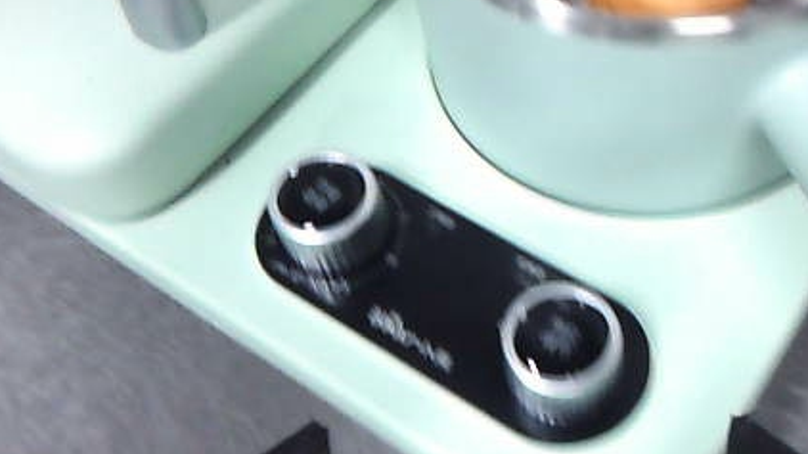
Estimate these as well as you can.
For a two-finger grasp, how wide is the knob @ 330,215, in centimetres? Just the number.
3.2

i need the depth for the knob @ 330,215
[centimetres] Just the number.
25.7

